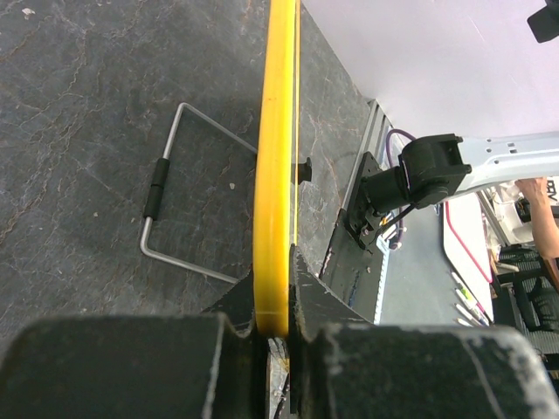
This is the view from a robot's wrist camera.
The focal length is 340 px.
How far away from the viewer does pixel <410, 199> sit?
~495 mm

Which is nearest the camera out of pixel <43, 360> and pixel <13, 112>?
pixel <43, 360>

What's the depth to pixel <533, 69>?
~641 mm

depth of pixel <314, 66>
~588 mm

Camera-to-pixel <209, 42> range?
~389 mm

